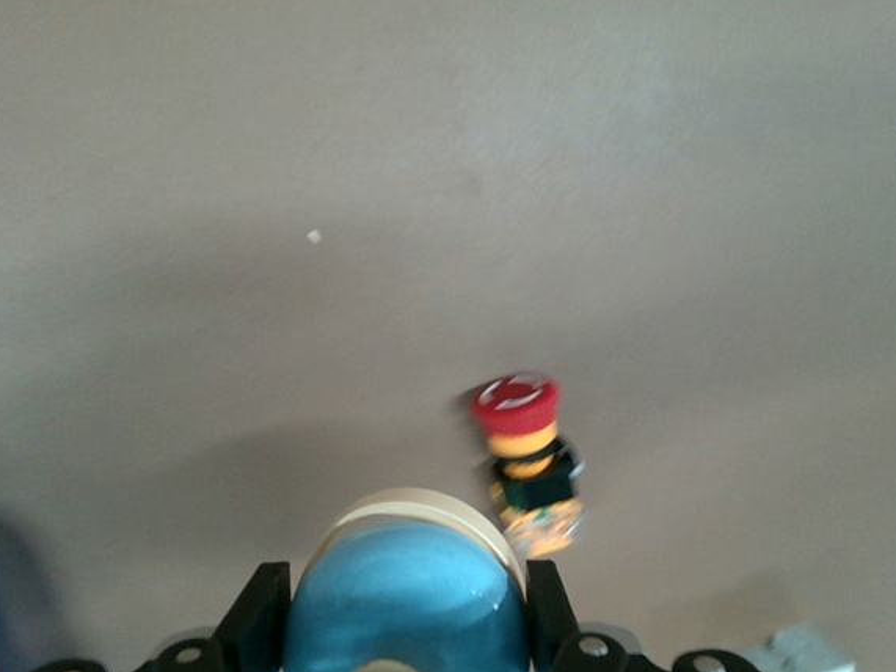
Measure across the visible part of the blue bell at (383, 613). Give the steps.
Actual span ≈ 5.2 cm
Opposite edges: (291, 613), (523, 613)
Span in the image = 523 - 291 = 232 px
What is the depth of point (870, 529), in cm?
33.9
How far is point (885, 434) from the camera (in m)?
0.324
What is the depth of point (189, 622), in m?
0.295
